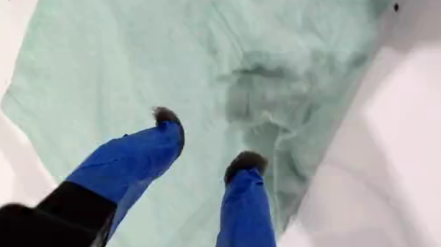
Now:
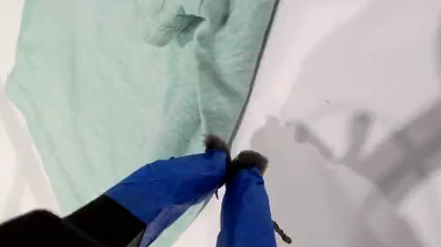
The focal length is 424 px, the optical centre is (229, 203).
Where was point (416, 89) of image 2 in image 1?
out of view
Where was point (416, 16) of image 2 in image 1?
out of view
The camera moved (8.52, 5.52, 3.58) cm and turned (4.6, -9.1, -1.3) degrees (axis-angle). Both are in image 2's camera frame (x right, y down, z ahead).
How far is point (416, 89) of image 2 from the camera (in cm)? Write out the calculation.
In image 1: out of view, so can't triangulate
Estimated depth ≈ 15.8 cm
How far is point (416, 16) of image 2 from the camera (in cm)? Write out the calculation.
In image 1: out of view, so can't triangulate
Estimated depth ≈ 15.5 cm
